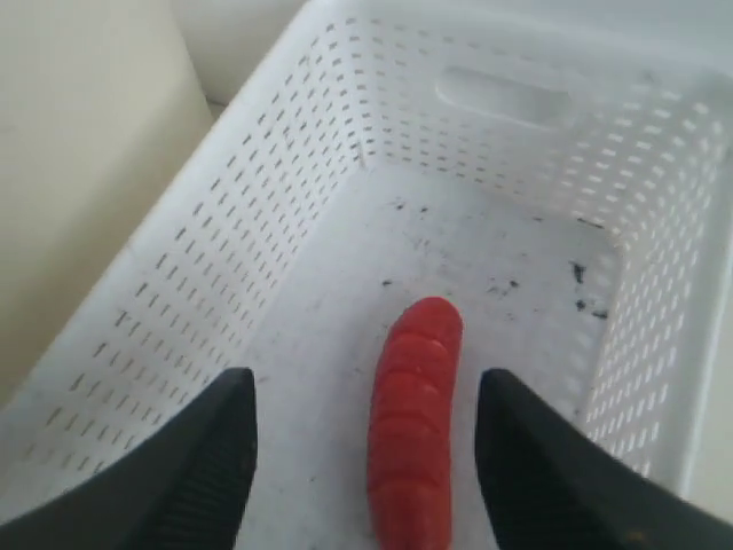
Input: If the gripper moves 3 centimeters in the direction it points, is it still short of the red sausage, or not?
A. Yes B. No
Output: A
